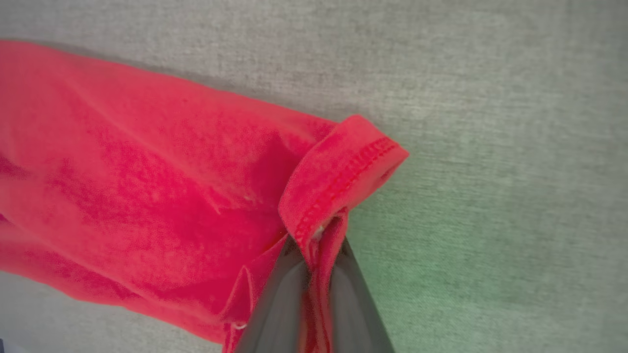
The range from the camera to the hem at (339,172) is 0.075 m.
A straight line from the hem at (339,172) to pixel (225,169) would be 0.046 m long.
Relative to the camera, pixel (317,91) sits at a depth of 0.094 m.
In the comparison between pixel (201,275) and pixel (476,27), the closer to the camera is pixel (476,27).
